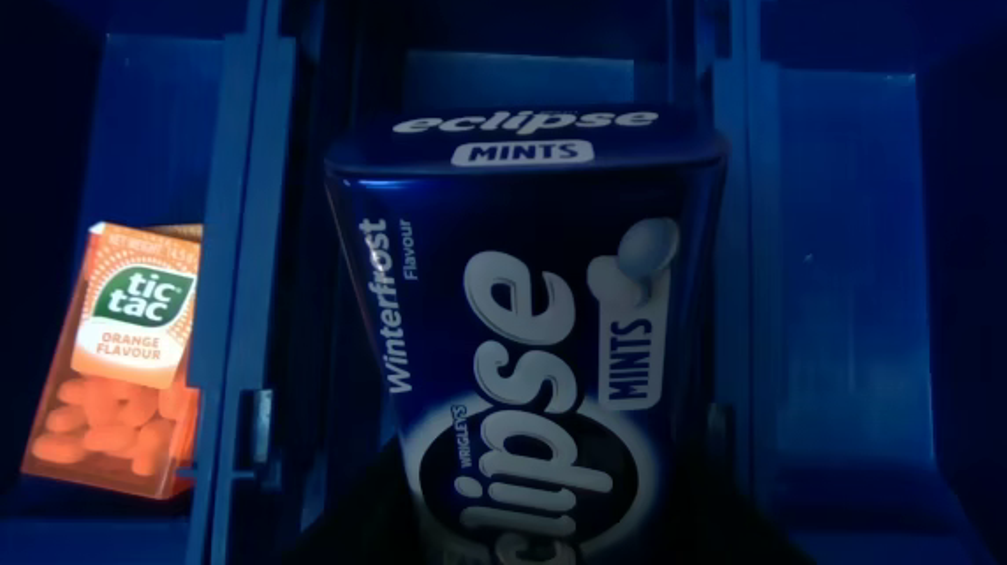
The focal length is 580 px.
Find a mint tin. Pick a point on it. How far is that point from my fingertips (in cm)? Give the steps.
Where the fingertips would meet: pixel (561, 430), depth ~ 9.9 cm
Mint tin: pixel (527, 337), depth ~ 6.1 cm
Ahead = object depth - fingertip depth = 6.1 - 9.9 = -3.8 cm
Right of the fingertips ~ -0.4 cm
Down from the fingertips ~ -2.2 cm
Straight-line distance = sqrt(ahead**2 + right**2 + down**2) = sqrt((-3.8)**2 + (-0.4)**2 + (-2.2)**2) = 4.4 cm
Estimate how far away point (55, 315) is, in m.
0.167
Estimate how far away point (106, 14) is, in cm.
17.4
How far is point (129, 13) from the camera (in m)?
0.173
